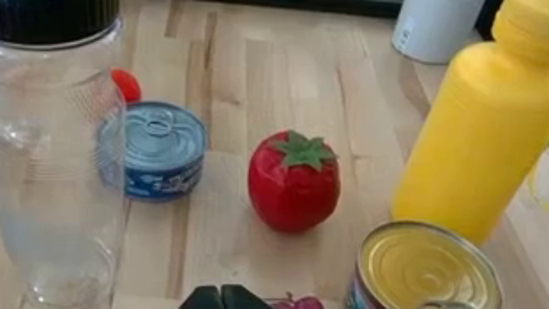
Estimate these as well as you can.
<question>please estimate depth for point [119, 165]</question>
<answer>29.5 centimeters.</answer>
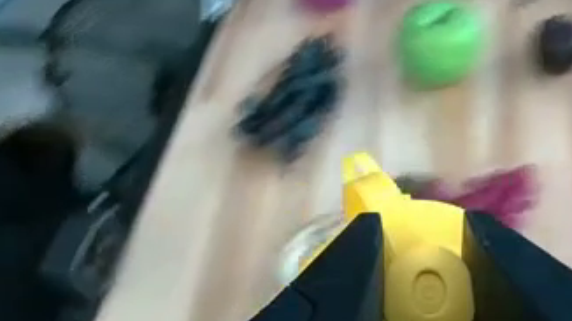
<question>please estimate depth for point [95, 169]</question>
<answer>145.0 centimeters.</answer>
